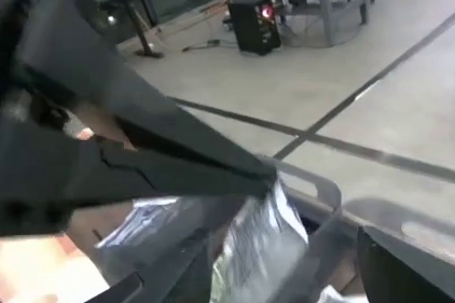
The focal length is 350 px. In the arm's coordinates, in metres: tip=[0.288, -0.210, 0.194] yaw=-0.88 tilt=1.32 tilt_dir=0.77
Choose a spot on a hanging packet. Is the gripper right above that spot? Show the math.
Hanging packet: at (253, 247)
Spot straight below the gripper: (294, 244)
Error right in the image: about -0.011 m
Error up in the image: about -0.004 m
Image right, in the arm's axes = (cos(yaw), sin(yaw)) = (cos(-0.88), sin(-0.88)) = (0.637, -0.771)
Image up, in the arm's axes = (-sin(yaw), cos(yaw)) = (0.771, 0.637)
Move = error right * image right + error up * image up = -0.011 * (0.637, -0.771) + (-0.004) * (0.771, 0.637) = (-0.010, 0.006) m
Goal = tip + move = (0.288, -0.210) + (-0.010, 0.006) = (0.278, -0.204) m
Distance to move = sqrt((-0.010)^2 + 0.006^2) = 0.012 m
Lined up (within 0.02 m)? 0.012 < 0.02, so yes
